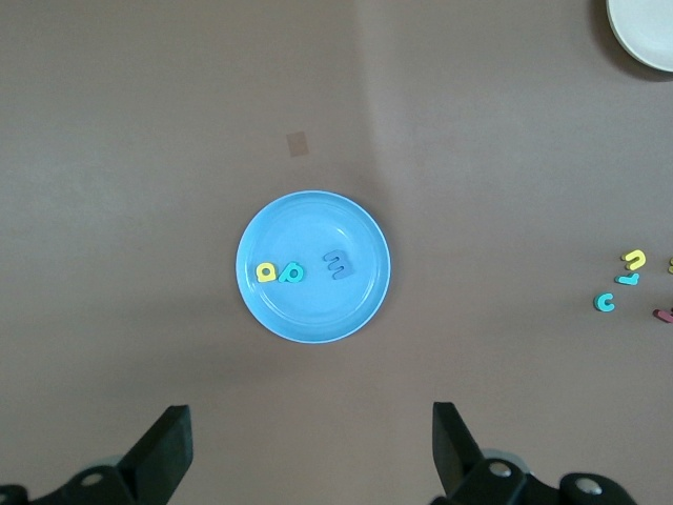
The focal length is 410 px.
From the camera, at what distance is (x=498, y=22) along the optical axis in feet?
1.682

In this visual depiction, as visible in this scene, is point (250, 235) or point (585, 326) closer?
point (250, 235)

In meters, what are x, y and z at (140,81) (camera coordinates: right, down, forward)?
(-0.257, -0.226, 0.521)

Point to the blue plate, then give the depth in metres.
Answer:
[317, 225], 0.536 metres

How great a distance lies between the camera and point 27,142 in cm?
52.9

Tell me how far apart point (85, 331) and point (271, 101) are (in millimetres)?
403

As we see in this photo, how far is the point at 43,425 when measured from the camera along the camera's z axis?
0.573 m

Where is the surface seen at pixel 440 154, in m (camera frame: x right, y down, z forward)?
(0.131, -0.134, 0.530)

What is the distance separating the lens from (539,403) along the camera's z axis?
1.862 ft

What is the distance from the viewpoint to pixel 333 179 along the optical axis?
21.03 inches

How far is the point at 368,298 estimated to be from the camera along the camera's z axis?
1.771ft

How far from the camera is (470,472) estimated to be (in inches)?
4.29

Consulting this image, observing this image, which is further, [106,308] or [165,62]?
[106,308]

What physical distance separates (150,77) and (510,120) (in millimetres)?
468

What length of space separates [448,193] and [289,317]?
0.267m

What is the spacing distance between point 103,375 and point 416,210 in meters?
0.488

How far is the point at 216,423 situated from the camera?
57.2 cm
